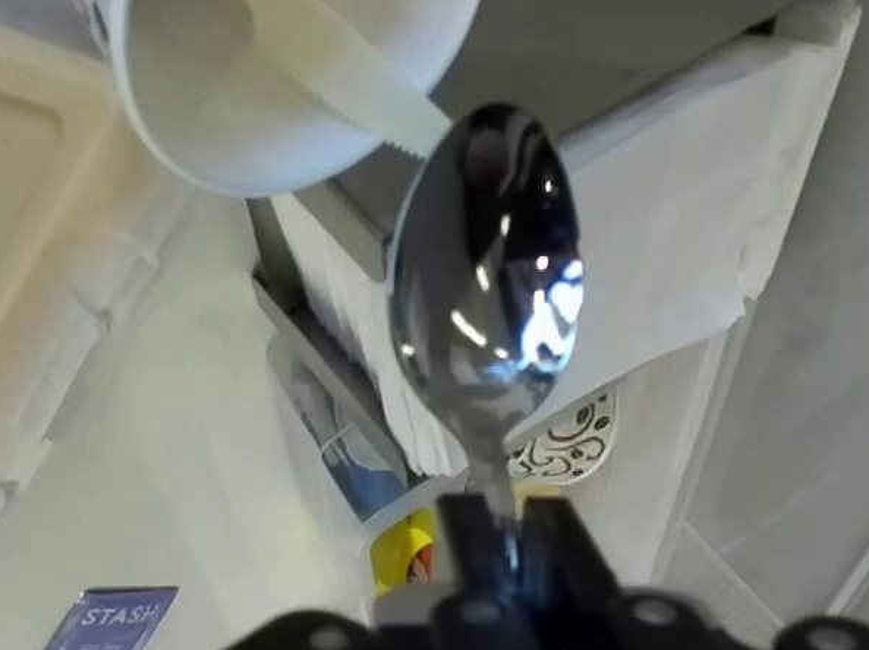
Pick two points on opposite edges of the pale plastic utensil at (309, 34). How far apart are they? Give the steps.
Physical size ~ 1.8 cm
Edges: (278, 68), (333, 9)
Apparent size = sqrt((333 - 278)**2 + (68 - 9)**2) = 81 px
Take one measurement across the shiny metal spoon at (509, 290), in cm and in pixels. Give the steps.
Physical size ~ 3.3 cm
Edges: (387, 290), (583, 290)
Apparent size = 583 - 387 = 196 px
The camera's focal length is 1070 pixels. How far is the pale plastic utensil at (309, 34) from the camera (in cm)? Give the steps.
Depth = focal length * physical size / apparent size = 1070 * 1.8 / 81 = 23.8 cm
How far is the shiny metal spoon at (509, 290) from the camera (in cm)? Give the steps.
Depth = focal length * physical size / apparent size = 1070 * 3.3 / 196 = 18.0 cm
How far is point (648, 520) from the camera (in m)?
0.631
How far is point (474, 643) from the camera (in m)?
0.121
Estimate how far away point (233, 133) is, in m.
0.247
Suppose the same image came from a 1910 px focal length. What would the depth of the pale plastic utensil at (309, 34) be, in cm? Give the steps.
Depth = focal length * physical size / apparent size = 1910 * 1.8 / 81 = 42.4 cm
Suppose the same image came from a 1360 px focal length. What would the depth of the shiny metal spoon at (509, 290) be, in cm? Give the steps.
Depth = focal length * physical size / apparent size = 1360 * 3.3 / 196 = 22.9 cm
